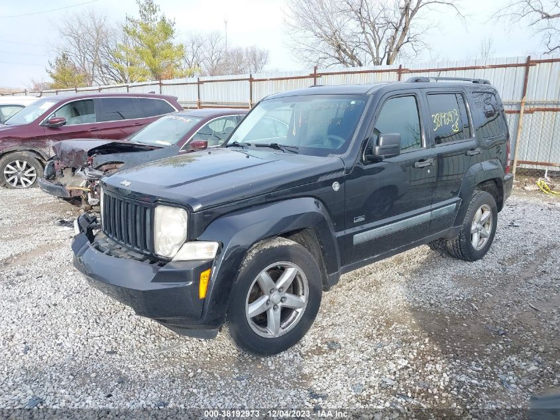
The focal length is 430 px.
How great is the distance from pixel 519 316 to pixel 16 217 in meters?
7.09

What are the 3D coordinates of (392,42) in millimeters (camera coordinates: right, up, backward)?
(7089, 10570, -26984)

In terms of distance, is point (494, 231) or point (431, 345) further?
point (494, 231)

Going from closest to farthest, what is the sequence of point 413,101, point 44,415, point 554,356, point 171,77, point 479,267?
point 44,415 → point 554,356 → point 413,101 → point 479,267 → point 171,77

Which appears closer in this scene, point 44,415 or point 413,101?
point 44,415

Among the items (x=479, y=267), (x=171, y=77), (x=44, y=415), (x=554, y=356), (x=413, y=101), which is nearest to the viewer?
(x=44, y=415)

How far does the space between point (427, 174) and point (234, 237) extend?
7.31ft

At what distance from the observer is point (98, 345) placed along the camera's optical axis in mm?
3322

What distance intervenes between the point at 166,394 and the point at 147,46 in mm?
35015

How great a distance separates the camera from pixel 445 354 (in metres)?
3.16

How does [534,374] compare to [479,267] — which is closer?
[534,374]

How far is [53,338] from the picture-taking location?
11.2 feet

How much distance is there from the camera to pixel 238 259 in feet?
9.07

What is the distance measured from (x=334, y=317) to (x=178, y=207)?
180 cm

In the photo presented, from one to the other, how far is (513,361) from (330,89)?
9.05 ft

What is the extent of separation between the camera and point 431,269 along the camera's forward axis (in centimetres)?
485

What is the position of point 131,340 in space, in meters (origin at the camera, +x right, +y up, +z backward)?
(-1.18, -1.04, -3.40)

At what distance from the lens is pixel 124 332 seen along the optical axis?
3502 millimetres

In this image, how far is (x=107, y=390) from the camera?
9.16 ft

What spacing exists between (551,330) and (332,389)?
6.66 feet

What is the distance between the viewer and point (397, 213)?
12.7 ft

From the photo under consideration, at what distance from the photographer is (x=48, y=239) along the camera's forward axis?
579 cm

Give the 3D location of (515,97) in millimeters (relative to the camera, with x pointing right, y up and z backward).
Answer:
(5581, 2650, -10086)
